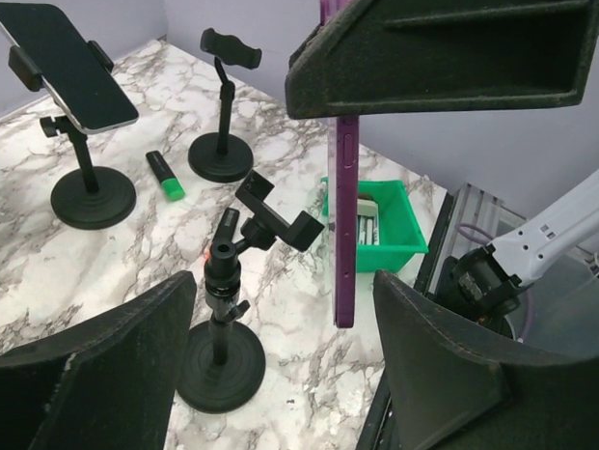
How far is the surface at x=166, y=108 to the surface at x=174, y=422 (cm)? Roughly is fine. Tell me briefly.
They're about 54 centimeters apart.
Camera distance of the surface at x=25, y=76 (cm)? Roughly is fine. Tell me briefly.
Around 35 centimeters.
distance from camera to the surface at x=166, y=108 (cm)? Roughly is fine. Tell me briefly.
72 centimeters from the camera.
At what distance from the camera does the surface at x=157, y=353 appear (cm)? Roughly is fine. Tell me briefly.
Maybe 11 centimeters.
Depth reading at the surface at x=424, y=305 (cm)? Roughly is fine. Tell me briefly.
Estimated at 10 centimeters.
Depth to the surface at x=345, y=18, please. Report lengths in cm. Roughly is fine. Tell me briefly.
10 centimeters or so.
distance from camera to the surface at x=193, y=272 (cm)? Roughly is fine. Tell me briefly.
About 53 centimeters.
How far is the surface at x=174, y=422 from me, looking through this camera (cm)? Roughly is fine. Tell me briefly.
It's about 41 centimeters away.
